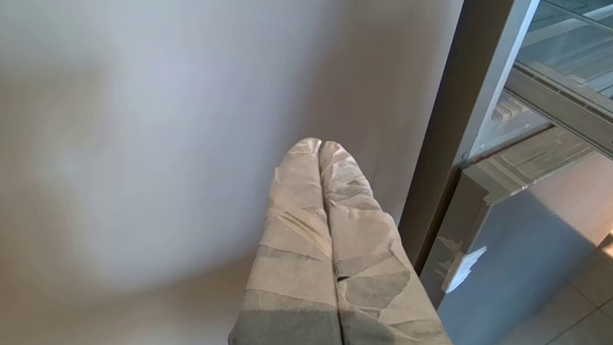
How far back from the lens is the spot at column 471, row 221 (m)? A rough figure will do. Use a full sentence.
Seen from the camera, the spot at column 471, row 221 lies at a depth of 0.56 m.
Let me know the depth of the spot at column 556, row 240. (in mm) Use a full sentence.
The depth of the spot at column 556, row 240 is 818 mm.
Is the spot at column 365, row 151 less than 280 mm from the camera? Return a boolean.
False
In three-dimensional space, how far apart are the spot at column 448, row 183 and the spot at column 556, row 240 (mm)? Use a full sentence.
The distance from the spot at column 448, row 183 to the spot at column 556, row 240 is 372 mm.
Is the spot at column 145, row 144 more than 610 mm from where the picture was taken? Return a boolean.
False
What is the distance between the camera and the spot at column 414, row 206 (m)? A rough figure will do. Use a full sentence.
The depth of the spot at column 414, row 206 is 0.65 m.
